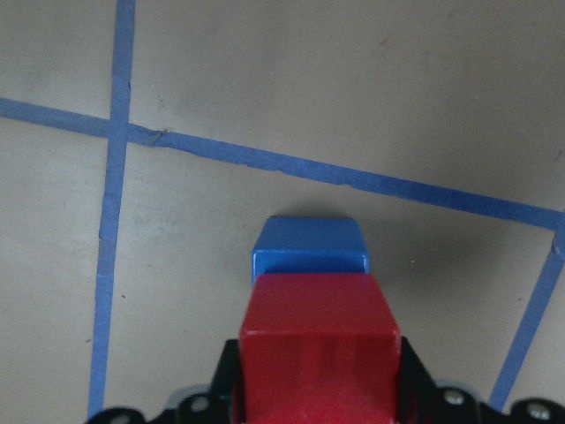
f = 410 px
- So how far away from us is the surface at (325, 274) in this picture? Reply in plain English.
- Along the camera's viewing axis, the surface at (325, 274) is 16.8 centimetres out.
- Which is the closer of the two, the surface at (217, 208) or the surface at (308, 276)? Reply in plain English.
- Comparing how far the surface at (217, 208) and the surface at (308, 276) are from the camera, the nearer is the surface at (308, 276).
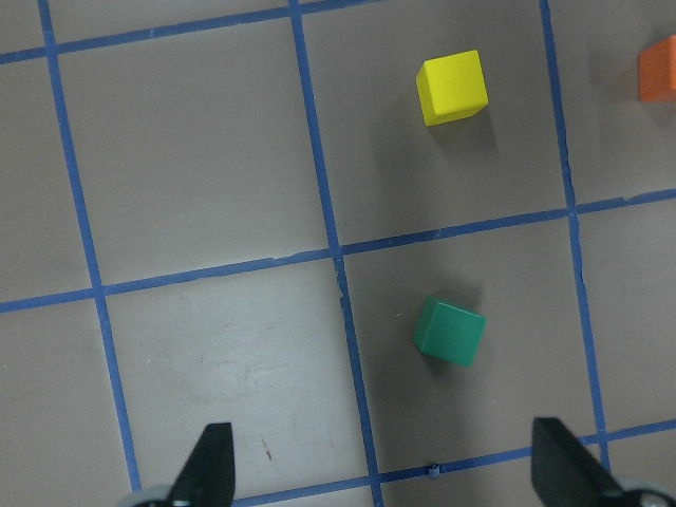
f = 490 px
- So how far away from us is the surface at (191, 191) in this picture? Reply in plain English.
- Along the camera's viewing axis, the surface at (191, 191) is 48.0 centimetres out.
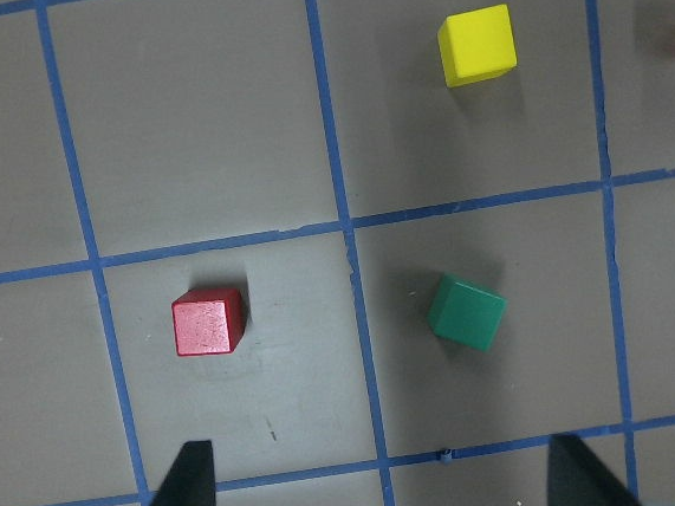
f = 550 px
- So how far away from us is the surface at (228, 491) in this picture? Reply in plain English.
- Along the camera's viewing axis, the surface at (228, 491) is 54.5 centimetres out.
